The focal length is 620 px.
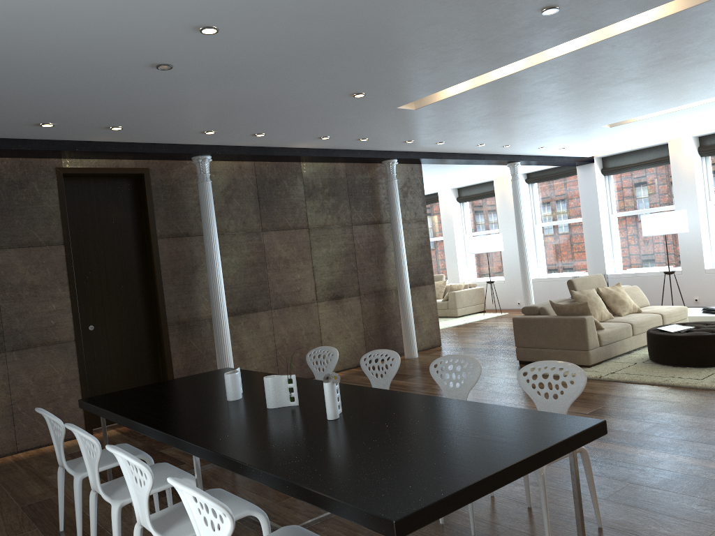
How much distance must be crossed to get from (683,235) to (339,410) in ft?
32.5

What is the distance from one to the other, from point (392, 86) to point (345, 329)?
4.04 m

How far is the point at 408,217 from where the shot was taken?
9515mm

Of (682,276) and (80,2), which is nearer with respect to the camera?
(80,2)

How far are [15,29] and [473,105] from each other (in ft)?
14.4

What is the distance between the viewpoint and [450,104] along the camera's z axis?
20.9 ft

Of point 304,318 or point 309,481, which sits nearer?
point 309,481

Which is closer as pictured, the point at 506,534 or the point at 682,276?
the point at 506,534

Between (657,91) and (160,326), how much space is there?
20.3 ft

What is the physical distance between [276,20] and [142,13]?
2.52ft

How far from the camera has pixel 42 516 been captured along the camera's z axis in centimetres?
424

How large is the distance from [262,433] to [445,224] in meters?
12.8

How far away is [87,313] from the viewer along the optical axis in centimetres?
674

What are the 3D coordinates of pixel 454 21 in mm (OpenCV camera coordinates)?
(642, -1623, 4084)

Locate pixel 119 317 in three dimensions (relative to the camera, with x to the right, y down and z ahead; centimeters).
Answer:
(-267, 56, 694)

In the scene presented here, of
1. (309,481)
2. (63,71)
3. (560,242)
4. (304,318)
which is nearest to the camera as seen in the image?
(309,481)

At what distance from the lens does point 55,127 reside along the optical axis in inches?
219

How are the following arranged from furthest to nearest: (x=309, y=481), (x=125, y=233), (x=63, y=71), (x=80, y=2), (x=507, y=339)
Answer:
(x=507, y=339), (x=125, y=233), (x=63, y=71), (x=80, y=2), (x=309, y=481)

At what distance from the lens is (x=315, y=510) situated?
3818mm

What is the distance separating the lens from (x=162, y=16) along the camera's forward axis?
3.49m

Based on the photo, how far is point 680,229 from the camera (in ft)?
33.0

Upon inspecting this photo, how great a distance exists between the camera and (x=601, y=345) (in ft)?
23.2

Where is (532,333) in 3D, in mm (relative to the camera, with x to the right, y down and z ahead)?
(2103, 785, 7446)
